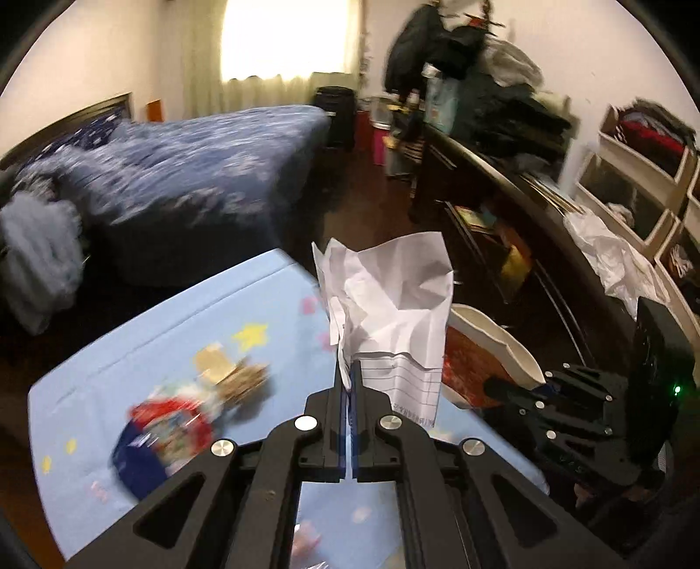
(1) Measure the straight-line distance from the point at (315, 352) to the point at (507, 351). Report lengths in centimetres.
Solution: 22 cm.
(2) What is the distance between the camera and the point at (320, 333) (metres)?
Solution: 0.34 m.
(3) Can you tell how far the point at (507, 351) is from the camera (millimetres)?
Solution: 155 mm.
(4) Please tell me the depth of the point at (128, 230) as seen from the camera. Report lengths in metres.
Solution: 0.54 m.
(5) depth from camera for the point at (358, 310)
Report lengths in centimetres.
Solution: 14 cm.
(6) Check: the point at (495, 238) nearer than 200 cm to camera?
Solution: Yes.
